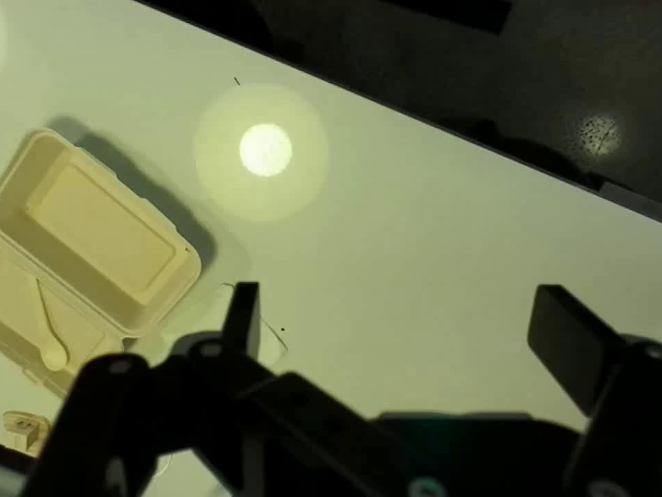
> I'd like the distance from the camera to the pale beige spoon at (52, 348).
about 65.1 centimeters
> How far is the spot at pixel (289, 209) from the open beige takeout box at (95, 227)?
about 24.1 centimeters
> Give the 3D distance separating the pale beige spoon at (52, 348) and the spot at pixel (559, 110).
about 124.2 centimeters
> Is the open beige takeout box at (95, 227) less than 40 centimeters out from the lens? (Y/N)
N
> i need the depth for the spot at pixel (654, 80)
about 127.3 centimeters
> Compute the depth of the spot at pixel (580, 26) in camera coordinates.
about 125.0 centimeters
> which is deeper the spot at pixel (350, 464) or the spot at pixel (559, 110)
the spot at pixel (559, 110)
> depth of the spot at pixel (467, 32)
about 126.7 centimeters
